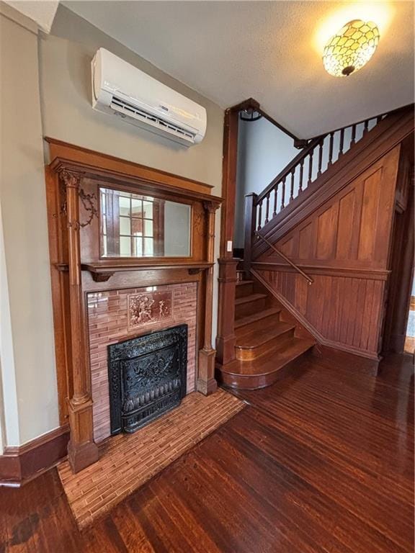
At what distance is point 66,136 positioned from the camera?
1.46m

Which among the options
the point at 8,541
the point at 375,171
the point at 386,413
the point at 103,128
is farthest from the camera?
the point at 375,171

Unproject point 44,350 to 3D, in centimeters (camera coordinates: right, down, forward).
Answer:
(-101, 46, 150)

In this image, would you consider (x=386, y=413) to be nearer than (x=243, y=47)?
No

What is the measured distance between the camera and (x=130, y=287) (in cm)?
178

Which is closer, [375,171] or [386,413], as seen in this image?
[386,413]

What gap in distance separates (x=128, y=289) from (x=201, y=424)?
1226mm

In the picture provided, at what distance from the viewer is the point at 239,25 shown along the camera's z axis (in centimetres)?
147

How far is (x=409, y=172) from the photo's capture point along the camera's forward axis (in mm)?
3199

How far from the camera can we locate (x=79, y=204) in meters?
1.46

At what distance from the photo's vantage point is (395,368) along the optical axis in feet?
9.78

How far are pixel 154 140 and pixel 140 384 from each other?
1.88m

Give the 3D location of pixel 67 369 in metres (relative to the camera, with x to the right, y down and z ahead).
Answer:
(-0.91, 0.60, 1.58)

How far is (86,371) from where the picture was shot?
1.59 metres

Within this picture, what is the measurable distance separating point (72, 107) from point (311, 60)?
165 centimetres

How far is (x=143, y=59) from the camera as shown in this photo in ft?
5.72

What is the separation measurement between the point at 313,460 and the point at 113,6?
3.06 meters

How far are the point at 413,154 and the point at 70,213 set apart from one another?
3738mm

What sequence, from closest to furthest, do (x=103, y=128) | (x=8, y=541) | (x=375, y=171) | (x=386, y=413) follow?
1. (x=8, y=541)
2. (x=103, y=128)
3. (x=386, y=413)
4. (x=375, y=171)

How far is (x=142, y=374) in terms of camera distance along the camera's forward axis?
191 cm

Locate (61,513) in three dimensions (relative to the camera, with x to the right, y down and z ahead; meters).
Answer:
(-0.77, 1.25, 1.28)

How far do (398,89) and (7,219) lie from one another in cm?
305
